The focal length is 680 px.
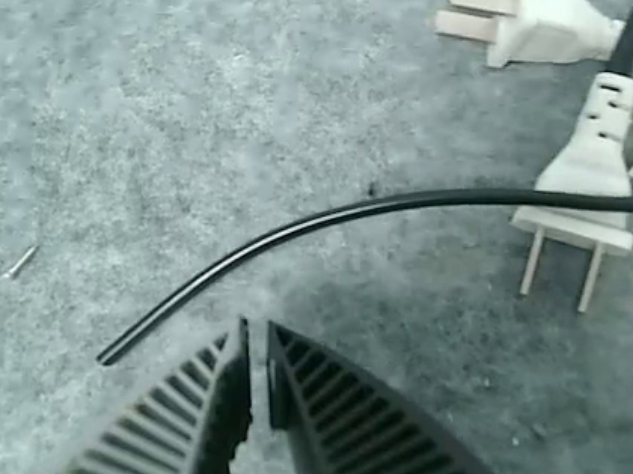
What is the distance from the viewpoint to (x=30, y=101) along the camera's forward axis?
17.8 cm

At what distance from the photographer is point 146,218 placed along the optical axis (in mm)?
167

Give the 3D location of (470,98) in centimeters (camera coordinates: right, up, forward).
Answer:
(3.8, 3.4, 16.7)

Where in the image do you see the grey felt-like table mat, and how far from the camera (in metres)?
(70,44), 0.182 metres

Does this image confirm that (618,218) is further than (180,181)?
No

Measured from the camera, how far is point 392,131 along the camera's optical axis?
167 millimetres

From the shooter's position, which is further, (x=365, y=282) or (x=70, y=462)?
(x=365, y=282)

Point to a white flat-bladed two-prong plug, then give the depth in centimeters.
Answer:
(574, 181), 14.6 centimeters

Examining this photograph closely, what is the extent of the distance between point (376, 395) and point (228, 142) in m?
0.088

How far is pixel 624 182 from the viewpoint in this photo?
146mm

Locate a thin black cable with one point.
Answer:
[293, 227]

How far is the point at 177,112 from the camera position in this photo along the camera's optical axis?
0.569 ft

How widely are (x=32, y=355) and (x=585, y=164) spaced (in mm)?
132

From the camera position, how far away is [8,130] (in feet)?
0.580

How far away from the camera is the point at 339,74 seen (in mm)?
172

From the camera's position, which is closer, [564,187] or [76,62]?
[564,187]

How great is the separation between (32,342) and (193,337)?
0.126 ft

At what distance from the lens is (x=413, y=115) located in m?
0.167

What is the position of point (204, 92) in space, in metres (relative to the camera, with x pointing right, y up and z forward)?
(-0.029, 0.037, 0.174)
